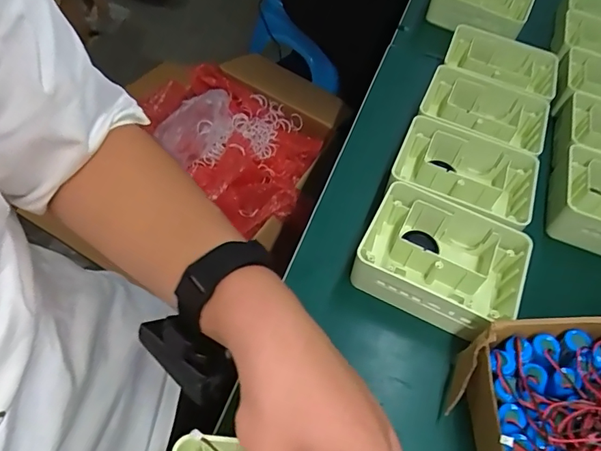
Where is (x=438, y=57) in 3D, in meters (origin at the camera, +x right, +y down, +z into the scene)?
(0.192, -0.233, 0.623)

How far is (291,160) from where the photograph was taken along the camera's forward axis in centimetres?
100.4

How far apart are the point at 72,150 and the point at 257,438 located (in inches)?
8.95

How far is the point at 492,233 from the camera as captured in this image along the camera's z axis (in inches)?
16.71

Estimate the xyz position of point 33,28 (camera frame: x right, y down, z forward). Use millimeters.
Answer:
(-155, -115, 274)

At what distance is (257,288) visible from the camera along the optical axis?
0.947 ft

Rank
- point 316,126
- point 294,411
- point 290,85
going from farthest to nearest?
point 290,85 > point 316,126 > point 294,411

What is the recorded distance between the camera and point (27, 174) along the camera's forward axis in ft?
1.129

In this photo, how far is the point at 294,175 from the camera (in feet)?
3.317

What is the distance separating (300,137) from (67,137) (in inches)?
32.26

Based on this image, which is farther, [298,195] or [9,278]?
[298,195]

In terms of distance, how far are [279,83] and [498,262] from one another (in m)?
0.977

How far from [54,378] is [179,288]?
13.8 cm

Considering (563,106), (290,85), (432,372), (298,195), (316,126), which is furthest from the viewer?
(290,85)

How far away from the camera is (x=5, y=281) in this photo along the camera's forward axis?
0.328 meters

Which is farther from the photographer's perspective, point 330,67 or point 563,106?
point 330,67

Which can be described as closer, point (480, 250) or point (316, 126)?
point (480, 250)

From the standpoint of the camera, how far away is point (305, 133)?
1.129 metres

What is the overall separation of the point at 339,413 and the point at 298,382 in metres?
0.030

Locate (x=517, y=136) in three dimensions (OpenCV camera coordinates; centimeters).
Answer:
(27.3, -11.2, 56.1)

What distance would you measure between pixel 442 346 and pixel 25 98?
0.373 metres

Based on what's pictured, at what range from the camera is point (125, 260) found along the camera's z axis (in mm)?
363

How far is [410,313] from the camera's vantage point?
412 mm
